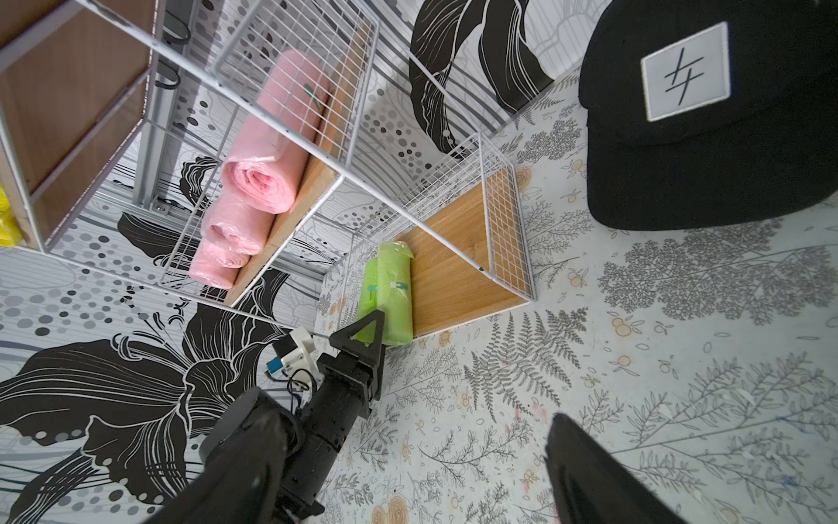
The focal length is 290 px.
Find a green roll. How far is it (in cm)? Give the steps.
Location: (394, 252)
Edges: (394, 345), (395, 242)
Apparent size = √((395 - 394)² + (345 - 242)²) = 103 px
Real size ≈ 15.9 cm
Depth = focal length × real size / apparent size = 290 × 15.9 / 103 = 44.8 cm
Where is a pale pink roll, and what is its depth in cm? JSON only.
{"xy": [234, 224], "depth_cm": 24.1}
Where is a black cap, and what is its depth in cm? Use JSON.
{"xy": [708, 81], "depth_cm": 22.3}
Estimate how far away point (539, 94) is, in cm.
44.8
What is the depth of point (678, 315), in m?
0.232
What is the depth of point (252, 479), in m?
0.078
